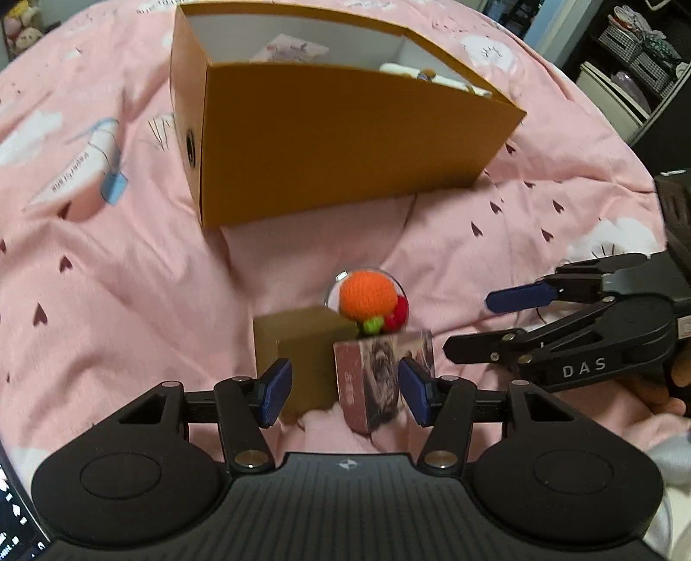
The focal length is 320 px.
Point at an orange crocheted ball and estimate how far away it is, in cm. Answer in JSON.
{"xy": [368, 294], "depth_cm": 22.3}
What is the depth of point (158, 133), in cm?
26.2
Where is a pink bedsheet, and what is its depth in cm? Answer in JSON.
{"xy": [118, 298], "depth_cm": 16.0}
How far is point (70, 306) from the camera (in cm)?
12.7
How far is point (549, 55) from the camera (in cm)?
139.8
